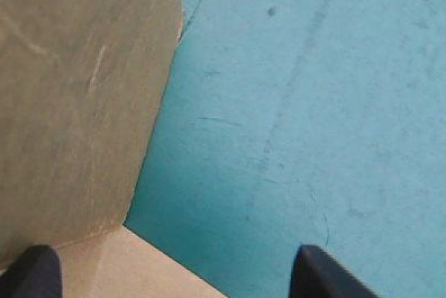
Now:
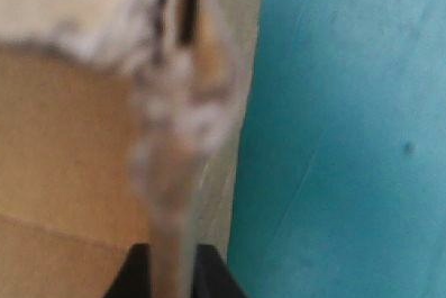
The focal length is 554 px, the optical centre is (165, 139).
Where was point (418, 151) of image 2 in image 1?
[278, 14]
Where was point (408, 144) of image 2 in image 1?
[271, 8]
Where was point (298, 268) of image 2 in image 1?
[175, 107]
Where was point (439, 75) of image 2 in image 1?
out of view
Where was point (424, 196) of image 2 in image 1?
[279, 51]
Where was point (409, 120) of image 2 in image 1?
out of view
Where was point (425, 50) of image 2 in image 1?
out of view
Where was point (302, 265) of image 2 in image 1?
[179, 105]
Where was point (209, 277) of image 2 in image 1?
on the gripper
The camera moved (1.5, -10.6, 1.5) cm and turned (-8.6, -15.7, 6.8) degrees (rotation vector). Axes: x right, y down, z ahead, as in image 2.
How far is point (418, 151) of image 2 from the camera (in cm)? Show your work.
Same point in image 1: (278, 14)
Lens distortion: small
With the camera's turn undone = (278, 14) rotated by (8.6, 15.7, -6.8) degrees = (437, -120)
Disparity in y = -120 − 151 = -271 px
Pixels from centre = -120 − 139 = -259 px
Depth = (focal length × move down − pixels from centre × move ahead) ÷ disparity = (554 × (-10.6) − (-259) × 1.5) ÷ (-271) = (-5872.4 − (-388.5)) ÷ (-271) = -5483.9 ÷ (-271) = 20.2 cm
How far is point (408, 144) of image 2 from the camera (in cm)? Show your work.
Same point in image 1: (271, 8)
Lens distortion: small
With the camera's turn undone = (271, 8) rotated by (8.6, 15.7, -6.8) degrees = (427, -125)
Disparity in y = -125 − 144 = -269 px
Pixels from centre = -125 − 139 = -264 px
Depth = (focal length × move down − pixels from centre × move ahead) ÷ disparity = (554 × (-10.6) − (-264) × 1.5) ÷ (-269) = (-5872.4 − (-396)) ÷ (-269) = -5476.4 ÷ (-269) = 20.4 cm
